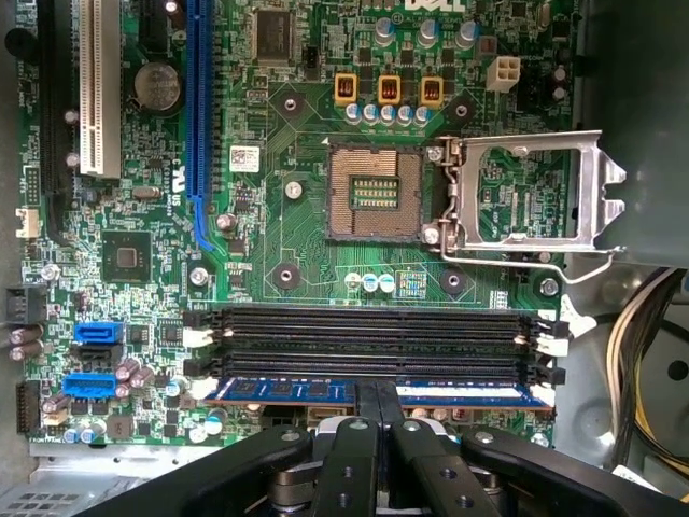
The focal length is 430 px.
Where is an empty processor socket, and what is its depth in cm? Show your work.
Location: (371, 195)
Edges: (373, 240), (376, 147)
Size in pixels = √((376 - 373)² + (240 - 147)²) = 93 px
Physical size ≈ 4.0 cm
Depth = focal length × physical size / size in pixels = 430 × 4.0 / 93 = 18.5 cm
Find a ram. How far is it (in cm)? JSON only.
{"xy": [280, 389], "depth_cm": 17.6}
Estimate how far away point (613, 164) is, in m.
0.16
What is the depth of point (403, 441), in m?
0.11
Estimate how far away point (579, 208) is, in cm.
16.9
